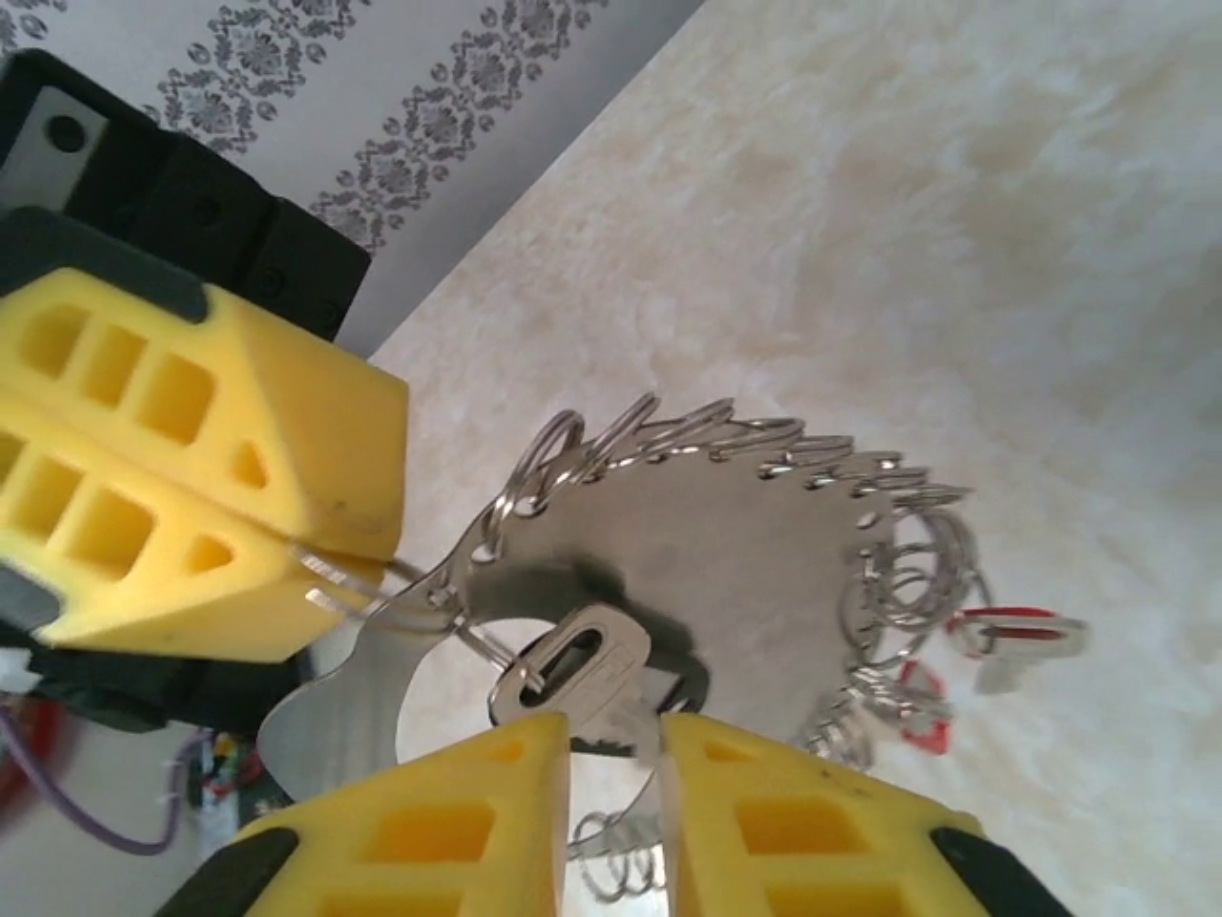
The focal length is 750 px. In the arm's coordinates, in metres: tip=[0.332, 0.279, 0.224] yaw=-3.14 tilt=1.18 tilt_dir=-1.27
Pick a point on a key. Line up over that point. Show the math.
Key: at (569, 661)
Going straight down, the gripper lands at: (1006, 901)
Offset right in the picture ≈ -0.019 m
Offset up in the picture ≈ 0.020 m
Picture right, in the arm's axes = (cos(yaw), sin(yaw)) = (cos(-3.14), sin(-3.14)) = (-1.000, -0.002)
Picture up, in the arm's axes = (-sin(yaw), cos(yaw)) = (0.002, -1.000)
Move = offset right * picture right + offset up * picture up = -0.019 * (-1.000, -0.002) + 0.020 * (0.002, -1.000) = (0.019, -0.020) m
Target = tip + move = (0.332, 0.279) + (0.019, -0.020) = (0.351, 0.259) m
Length of the move = sqrt(0.019^2 + (-0.020)^2) = 0.028 m
Lined up before moving (within 0.02 m)? 0.028 >= 0.02, so no
